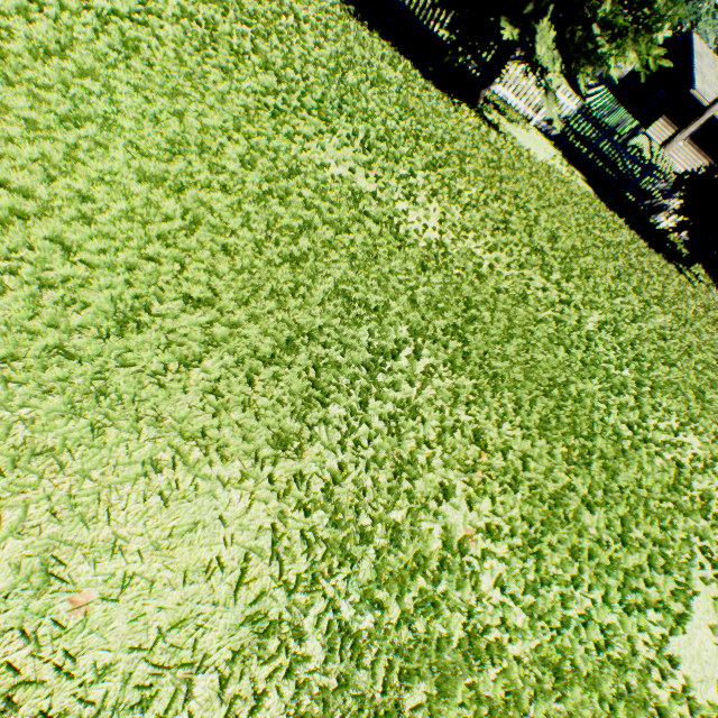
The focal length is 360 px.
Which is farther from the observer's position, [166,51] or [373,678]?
[166,51]

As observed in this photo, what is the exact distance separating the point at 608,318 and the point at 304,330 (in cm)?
612

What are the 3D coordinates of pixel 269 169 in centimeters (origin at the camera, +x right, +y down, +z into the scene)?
(-95, -201, 381)

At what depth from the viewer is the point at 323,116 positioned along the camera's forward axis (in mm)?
5078

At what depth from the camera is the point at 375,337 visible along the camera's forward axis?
3307mm

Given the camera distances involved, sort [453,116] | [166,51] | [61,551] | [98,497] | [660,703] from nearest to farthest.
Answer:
[61,551], [98,497], [660,703], [166,51], [453,116]

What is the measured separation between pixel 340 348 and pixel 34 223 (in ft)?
7.18

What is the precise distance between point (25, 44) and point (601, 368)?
715 centimetres

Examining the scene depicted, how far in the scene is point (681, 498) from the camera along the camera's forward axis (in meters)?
4.47

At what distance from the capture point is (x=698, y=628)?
3.39m

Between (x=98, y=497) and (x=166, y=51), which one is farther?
(x=166, y=51)

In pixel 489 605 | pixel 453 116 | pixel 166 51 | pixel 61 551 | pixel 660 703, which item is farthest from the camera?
pixel 453 116

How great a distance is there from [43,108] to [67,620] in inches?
138

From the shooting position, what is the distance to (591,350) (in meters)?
5.42

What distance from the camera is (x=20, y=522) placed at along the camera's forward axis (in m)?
1.58

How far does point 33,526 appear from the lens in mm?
1622

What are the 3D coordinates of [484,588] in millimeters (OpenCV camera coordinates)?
(887, 1626, 2545)

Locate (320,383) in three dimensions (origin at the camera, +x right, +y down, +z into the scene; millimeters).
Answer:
(-299, 186, 2775)

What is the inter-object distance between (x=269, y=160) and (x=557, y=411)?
166 inches

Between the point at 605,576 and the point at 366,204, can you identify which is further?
the point at 366,204

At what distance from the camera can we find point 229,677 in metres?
1.66

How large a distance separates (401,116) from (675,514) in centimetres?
730

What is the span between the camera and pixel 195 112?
12.1 ft
